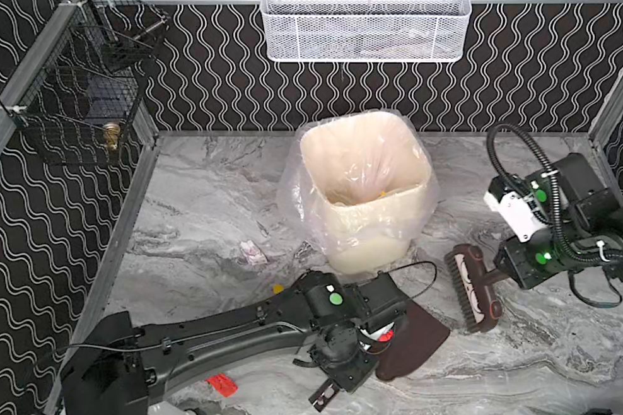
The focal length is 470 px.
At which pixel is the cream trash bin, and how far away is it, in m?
(369, 173), 0.950 m
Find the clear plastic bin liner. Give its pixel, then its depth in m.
(362, 186), 0.961 m
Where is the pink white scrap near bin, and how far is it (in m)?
(253, 254), 0.997 m
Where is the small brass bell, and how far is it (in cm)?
(112, 130), 82.9 cm
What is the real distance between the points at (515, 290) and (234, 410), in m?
0.582
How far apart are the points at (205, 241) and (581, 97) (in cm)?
97.0
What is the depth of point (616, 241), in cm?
44.7
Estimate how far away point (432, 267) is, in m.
0.995
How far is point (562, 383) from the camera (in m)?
0.846
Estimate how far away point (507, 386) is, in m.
0.843
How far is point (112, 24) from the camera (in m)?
1.009
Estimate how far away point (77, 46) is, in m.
0.961
